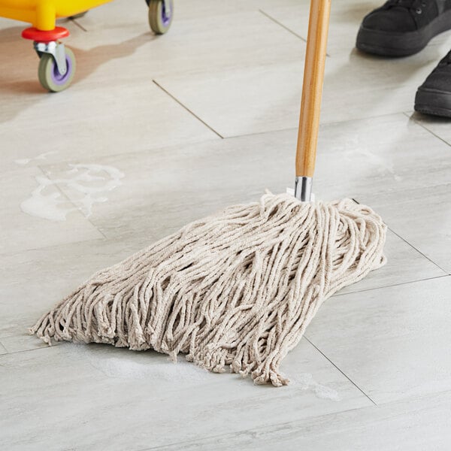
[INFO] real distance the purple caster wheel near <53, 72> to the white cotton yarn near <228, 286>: 0.8 meters
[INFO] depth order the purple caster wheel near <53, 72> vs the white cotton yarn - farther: the purple caster wheel
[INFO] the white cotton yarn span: 0.4 meters
